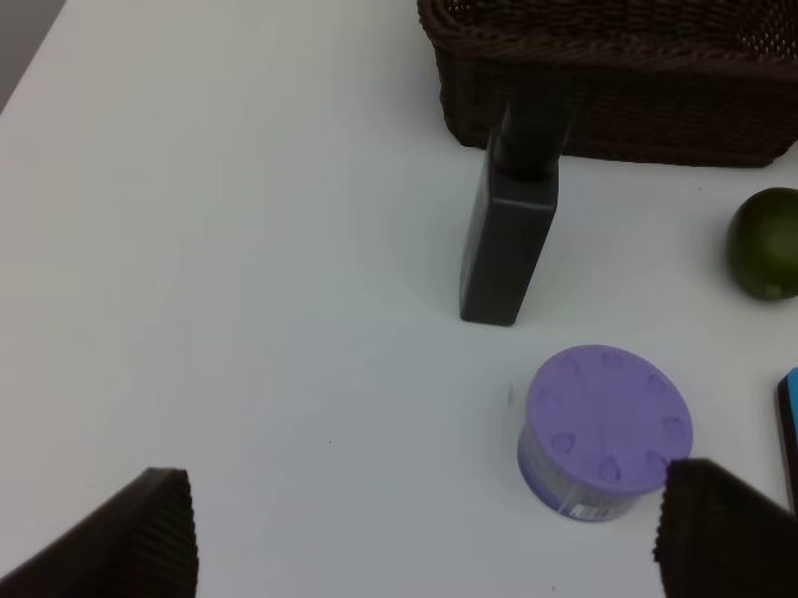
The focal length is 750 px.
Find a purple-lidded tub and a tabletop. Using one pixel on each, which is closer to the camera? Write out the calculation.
Purple-lidded tub: pixel (607, 430), depth ≈ 34.6 cm
Tabletop: pixel (251, 249), depth ≈ 46.3 cm
Comparison: 34.6 < 46.3
Closer to the camera: purple-lidded tub
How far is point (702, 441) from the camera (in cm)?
40.8
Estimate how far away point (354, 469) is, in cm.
38.2
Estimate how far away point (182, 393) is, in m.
0.40
